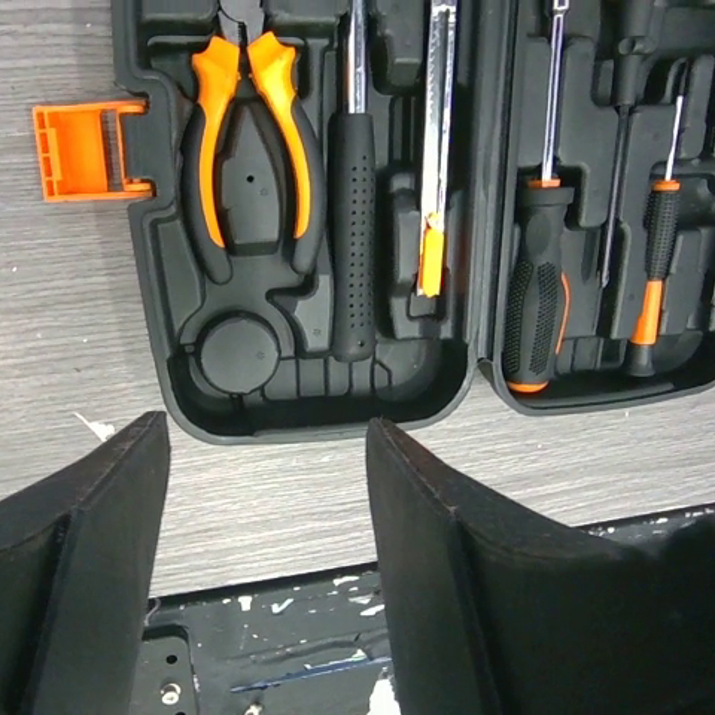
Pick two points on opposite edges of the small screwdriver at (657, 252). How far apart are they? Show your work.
True span ≈ 13.1 cm
Edge pixels: (639, 375), (681, 94)
Span in the image = √((681 - 639)² + (375 - 94)²) = 284 px
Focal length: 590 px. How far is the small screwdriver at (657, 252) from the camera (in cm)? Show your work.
Depth = focal length · true span / span in the image = 590 · 13.1 / 284 = 27.2 cm
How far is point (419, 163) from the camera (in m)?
0.245
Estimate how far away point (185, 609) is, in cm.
31.4
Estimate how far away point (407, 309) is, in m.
0.267
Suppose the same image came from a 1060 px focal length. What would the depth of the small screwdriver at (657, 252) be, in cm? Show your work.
Depth = focal length · true span / span in the image = 1060 · 13.1 / 284 = 48.9 cm
